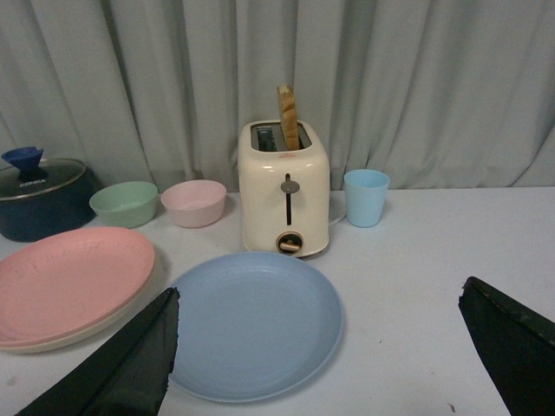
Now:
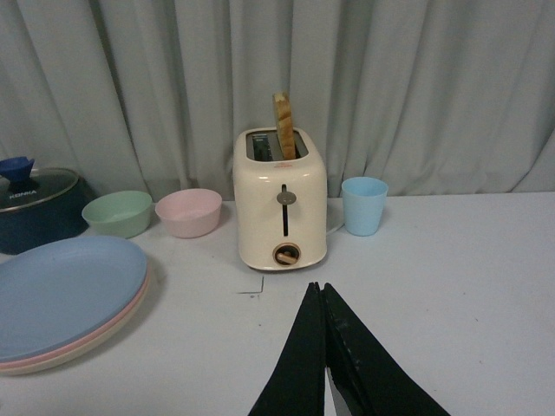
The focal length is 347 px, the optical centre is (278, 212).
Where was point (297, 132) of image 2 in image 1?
[300, 124]
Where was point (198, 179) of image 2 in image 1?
[202, 171]
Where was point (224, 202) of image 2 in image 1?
[228, 193]
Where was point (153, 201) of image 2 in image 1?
[159, 191]
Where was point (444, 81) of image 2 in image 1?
[446, 76]
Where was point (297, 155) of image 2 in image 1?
[301, 146]
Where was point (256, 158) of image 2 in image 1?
[260, 148]
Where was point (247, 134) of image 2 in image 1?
[252, 126]
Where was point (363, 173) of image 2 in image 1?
[366, 166]
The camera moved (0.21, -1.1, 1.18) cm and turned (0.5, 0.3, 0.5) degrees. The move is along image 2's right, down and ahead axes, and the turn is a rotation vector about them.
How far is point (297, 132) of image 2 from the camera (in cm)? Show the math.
Match in image 1: (300, 124)
Lens distortion: small
Without the rotation = (300, 124) rotated by (-0.5, -0.3, -0.5) degrees = (297, 127)
Disparity in y = 127 - 132 = -5 px, too small to triangulate
Depth: about 59.6 cm
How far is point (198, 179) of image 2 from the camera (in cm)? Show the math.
Match in image 1: (202, 171)
Lens distortion: small
Without the rotation = (202, 171) rotated by (-0.5, -0.3, -0.5) degrees = (200, 175)
Disparity in y = 175 - 179 = -4 px, too small to triangulate
Depth: about 67.7 cm
